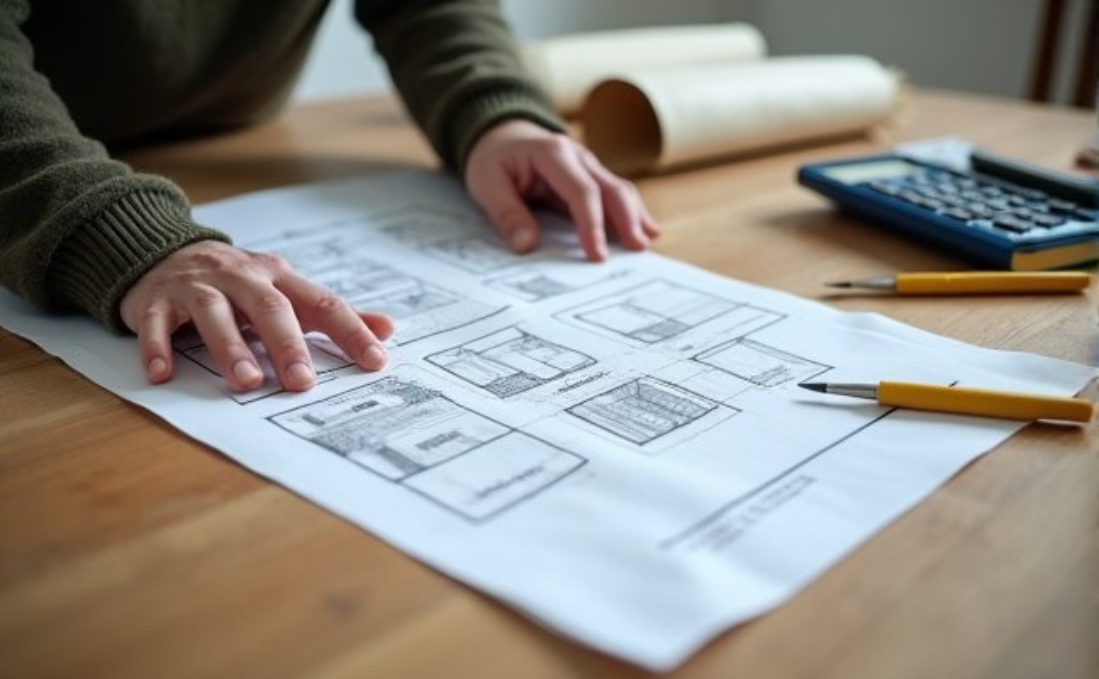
I'm trying to figure out if the point at [9, 226] or the point at [558, 61] is closer to the camera. Which?
Answer: The point at [9, 226]
Distance of the yellow pencil at [976, 282] from the lens, in m? A rough figure will do.
Answer: 0.96 m
Looking at this photo, what's the depth of the point at [484, 143], in m? A rough figure will do.
Answer: 1.16 m
Is the point at [991, 219] more than 2 m from where the picture was taken? Answer yes or no.
Answer: No
Checking: how far is the point at [9, 226] from the yellow pencil at [976, 282], in m? A rough figure will do.
Answer: 0.60 m
